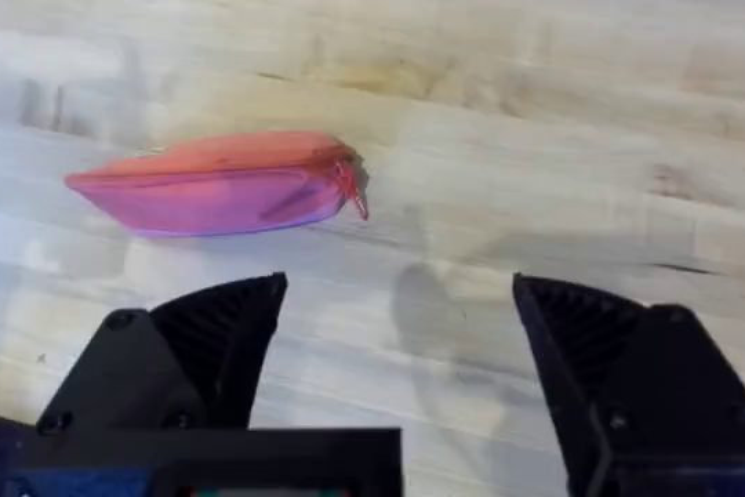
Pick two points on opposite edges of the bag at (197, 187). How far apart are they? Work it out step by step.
Physical size: about 22.9 cm
Opposite edges: (87, 199), (363, 171)
Size in pixels = sqrt((363 - 87)^2 + (199 - 171)^2) = 277 px
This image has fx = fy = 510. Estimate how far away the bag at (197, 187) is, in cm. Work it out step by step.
Depth = focal length * physical size / size in pixels = 510 * 22.9 / 277 = 42.2 cm
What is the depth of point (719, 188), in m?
0.427
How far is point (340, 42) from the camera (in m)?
0.470
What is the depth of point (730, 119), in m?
0.427
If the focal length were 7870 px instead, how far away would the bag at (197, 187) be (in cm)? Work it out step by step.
Depth = focal length * physical size / size in pixels = 7870 * 22.9 / 277 = 650.6 cm
